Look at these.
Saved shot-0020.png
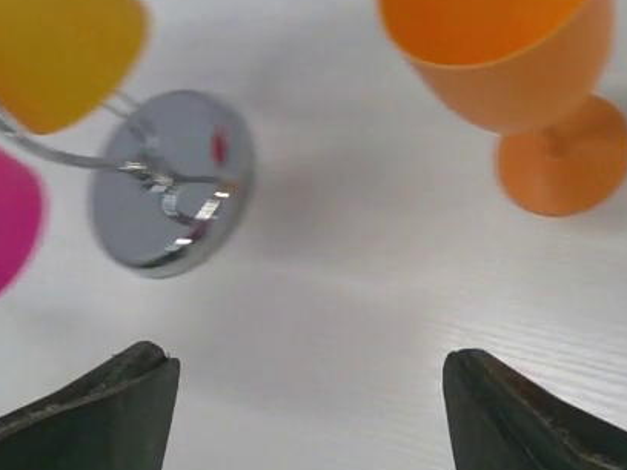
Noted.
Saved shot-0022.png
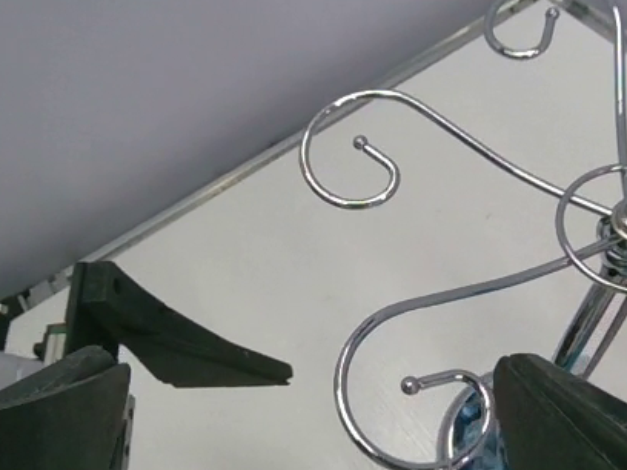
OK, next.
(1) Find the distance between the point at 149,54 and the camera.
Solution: 61.3 centimetres.
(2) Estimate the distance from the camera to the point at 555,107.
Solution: 67.6 centimetres.
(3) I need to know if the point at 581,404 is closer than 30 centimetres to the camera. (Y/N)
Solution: Y.
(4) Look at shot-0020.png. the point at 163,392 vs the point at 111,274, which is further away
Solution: The point at 111,274.
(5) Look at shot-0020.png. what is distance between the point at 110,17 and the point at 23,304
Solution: 35.8 centimetres.
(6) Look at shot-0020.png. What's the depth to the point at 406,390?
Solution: 37.8 centimetres.
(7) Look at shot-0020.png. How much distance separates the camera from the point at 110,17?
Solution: 28.8 centimetres.
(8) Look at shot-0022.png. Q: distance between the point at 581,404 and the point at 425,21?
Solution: 72.6 centimetres.
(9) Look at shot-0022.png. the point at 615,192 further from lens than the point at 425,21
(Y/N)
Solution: N.
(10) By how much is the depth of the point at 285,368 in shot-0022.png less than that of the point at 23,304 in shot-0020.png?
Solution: 21.9 centimetres.
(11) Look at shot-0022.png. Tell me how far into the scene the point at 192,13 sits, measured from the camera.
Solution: 60.9 centimetres.
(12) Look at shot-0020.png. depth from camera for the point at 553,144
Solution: 37.9 centimetres.
